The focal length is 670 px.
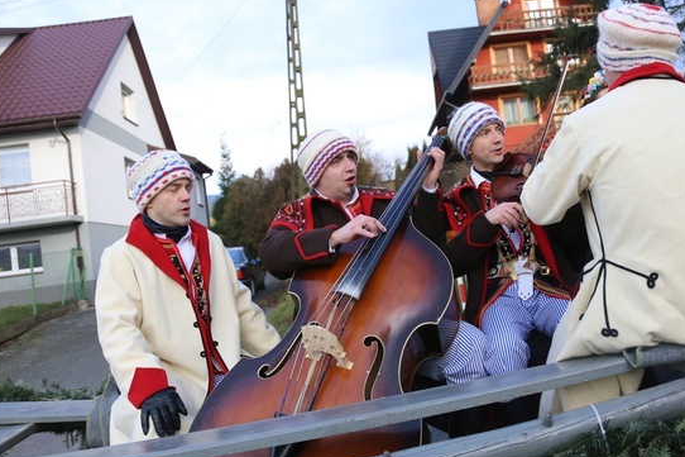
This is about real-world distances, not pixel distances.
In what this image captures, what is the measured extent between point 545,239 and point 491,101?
78.8ft

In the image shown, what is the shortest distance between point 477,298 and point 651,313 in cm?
125

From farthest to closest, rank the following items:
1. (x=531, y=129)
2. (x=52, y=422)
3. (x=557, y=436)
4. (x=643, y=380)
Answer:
(x=531, y=129), (x=52, y=422), (x=643, y=380), (x=557, y=436)

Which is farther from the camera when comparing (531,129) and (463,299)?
(531,129)

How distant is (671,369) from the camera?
6.61 feet

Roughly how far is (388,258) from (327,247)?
0.92 ft

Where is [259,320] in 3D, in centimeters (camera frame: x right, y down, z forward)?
(-41, 46, 342)

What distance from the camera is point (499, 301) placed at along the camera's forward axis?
2993mm

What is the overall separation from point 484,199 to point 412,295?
0.89m

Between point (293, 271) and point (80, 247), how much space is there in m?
18.3

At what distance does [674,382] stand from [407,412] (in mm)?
800

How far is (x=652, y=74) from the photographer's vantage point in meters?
2.01

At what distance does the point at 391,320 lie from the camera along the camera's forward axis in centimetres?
252

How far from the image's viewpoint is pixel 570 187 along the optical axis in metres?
2.04

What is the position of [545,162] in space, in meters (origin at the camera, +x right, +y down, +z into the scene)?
(0.66, -0.21, 2.10)

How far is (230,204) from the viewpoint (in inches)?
915

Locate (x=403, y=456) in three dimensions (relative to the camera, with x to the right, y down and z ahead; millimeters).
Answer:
(172, 632, 1868)

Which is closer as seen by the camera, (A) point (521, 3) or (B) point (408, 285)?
(B) point (408, 285)

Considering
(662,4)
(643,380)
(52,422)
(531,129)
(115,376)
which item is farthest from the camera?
(531,129)

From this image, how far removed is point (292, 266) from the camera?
116 inches

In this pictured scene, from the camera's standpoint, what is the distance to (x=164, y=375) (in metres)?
2.59

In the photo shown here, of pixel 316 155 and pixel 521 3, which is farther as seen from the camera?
pixel 521 3

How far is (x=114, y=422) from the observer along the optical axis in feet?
8.93
